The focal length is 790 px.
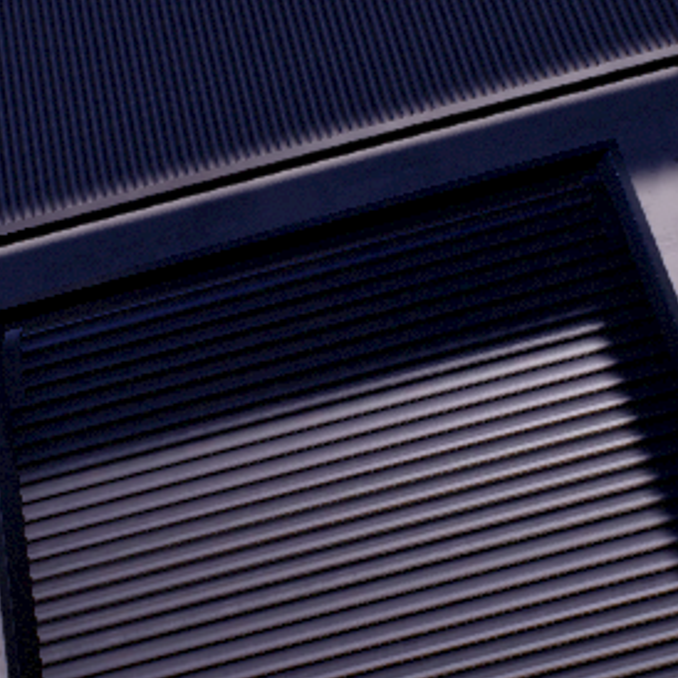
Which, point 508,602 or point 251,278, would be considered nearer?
point 508,602

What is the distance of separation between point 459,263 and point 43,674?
4172 millimetres

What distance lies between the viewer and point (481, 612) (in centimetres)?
588

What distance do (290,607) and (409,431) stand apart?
4.78ft

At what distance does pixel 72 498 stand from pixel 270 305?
203 centimetres

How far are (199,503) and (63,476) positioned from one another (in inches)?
41.8

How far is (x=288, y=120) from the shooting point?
6.07 meters

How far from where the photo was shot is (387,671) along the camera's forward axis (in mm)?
5883

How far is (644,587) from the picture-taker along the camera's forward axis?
5818 millimetres

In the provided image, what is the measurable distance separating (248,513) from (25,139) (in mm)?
3415

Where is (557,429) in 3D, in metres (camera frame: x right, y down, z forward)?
(1.58, 0.60, 5.97)

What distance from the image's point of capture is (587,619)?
582 cm

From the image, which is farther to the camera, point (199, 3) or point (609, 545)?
point (199, 3)

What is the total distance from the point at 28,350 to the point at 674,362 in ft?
16.1

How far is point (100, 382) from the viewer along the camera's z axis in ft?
20.5

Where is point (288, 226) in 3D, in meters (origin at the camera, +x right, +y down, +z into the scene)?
(-0.39, -0.88, 5.93)

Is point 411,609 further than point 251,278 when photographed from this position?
No

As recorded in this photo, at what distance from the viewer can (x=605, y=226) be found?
6070 millimetres

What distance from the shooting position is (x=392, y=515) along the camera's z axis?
19.6ft

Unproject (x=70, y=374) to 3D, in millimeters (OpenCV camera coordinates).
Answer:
(-2089, 232, 6267)

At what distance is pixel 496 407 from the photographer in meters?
6.01
